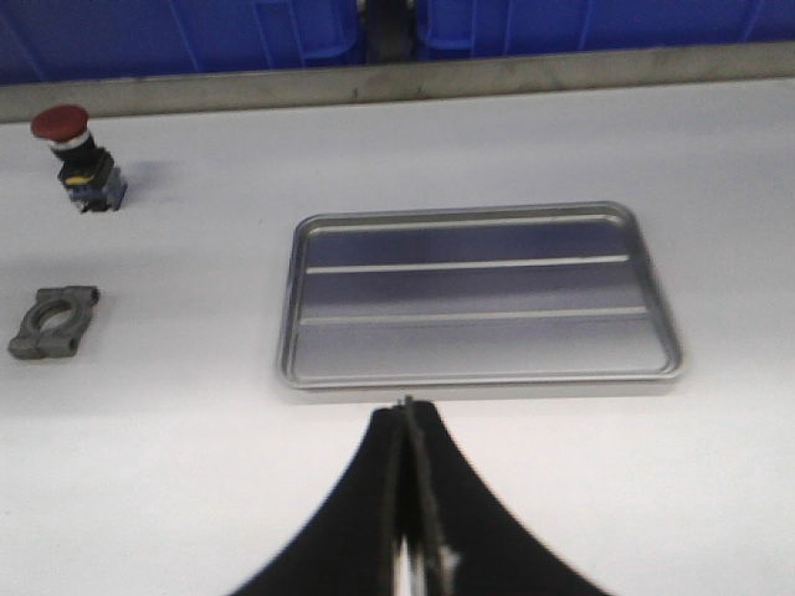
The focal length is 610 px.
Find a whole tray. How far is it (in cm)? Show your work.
Position in the image: (478, 299)
Edge pixels: (283, 308), (664, 296)
Size in the image = √((664 − 283)² + (308 − 296)²) = 381 px
Physical size ≈ 23.4 cm
Depth = focal length × physical size / size in the image = 610 × 23.4 / 381 = 37.5 cm
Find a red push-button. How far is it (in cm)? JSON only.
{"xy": [75, 154], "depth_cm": 42.6}
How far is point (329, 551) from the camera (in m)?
0.07
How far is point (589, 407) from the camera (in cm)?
33.1
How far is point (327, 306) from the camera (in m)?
0.39
